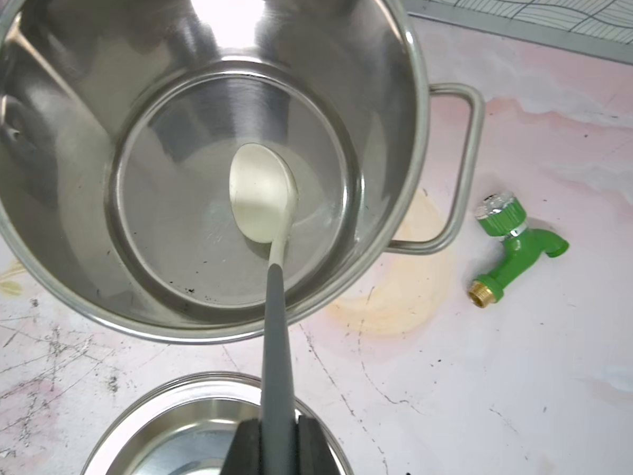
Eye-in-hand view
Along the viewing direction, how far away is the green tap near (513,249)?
approx. 36.7 cm

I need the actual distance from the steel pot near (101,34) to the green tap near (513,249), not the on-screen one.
approx. 40.3 cm

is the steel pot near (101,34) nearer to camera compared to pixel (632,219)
yes

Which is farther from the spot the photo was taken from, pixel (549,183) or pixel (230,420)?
pixel (549,183)

